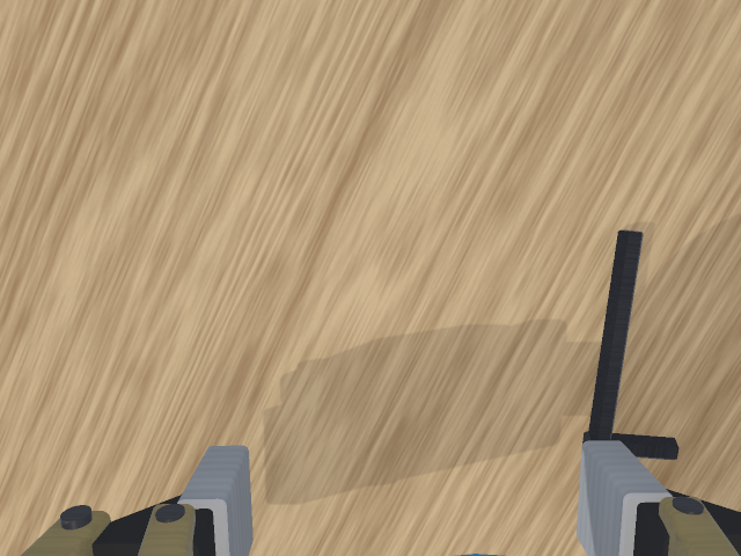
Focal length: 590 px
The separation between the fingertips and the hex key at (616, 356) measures 2.0 inches.
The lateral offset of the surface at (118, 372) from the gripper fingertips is 2.5 inches to the left.
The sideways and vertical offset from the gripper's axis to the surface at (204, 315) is 1.8 inches to the left and 1.4 inches up.
